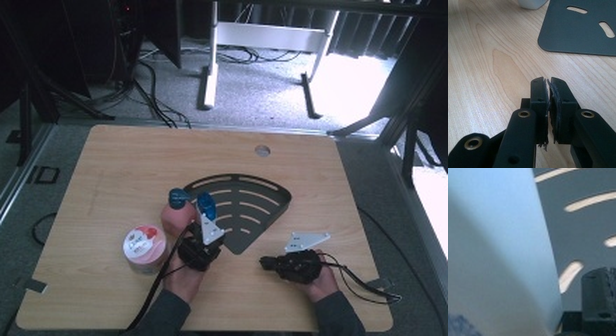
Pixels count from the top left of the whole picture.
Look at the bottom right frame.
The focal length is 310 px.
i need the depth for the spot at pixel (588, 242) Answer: 19.1 centimetres
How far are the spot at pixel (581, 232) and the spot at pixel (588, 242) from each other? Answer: 0.9 centimetres
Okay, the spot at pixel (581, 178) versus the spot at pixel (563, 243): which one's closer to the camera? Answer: the spot at pixel (563, 243)
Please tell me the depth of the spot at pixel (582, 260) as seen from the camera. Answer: 18.3 centimetres
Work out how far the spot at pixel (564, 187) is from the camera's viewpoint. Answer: 22.6 centimetres
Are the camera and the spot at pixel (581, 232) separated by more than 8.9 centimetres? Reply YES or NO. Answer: YES
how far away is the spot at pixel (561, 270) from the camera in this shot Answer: 18.1 centimetres
